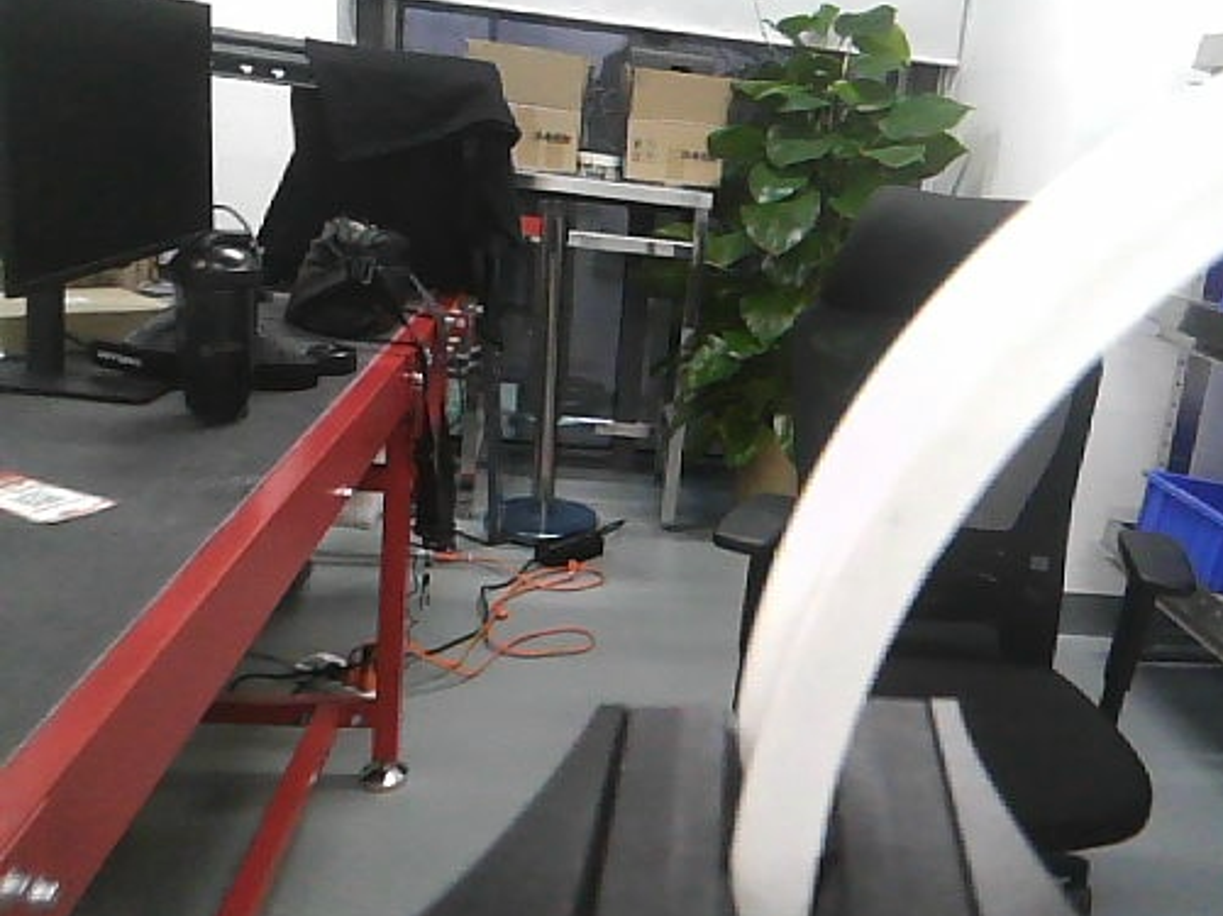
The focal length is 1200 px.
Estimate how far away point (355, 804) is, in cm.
207.7
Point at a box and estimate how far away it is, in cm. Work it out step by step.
Location: (674, 108)
Opposite edges: (671, 182), (683, 72)
Apparent span = √((683 - 671)² + (182 - 72)²) = 111 px
True span ≈ 32.5 cm
Depth = focal length × true span / apparent span = 1200 × 32.5 / 111 = 351.4 cm
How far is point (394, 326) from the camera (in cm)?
212.7
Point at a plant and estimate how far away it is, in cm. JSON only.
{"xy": [826, 128], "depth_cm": 358.7}
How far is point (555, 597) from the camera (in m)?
3.006
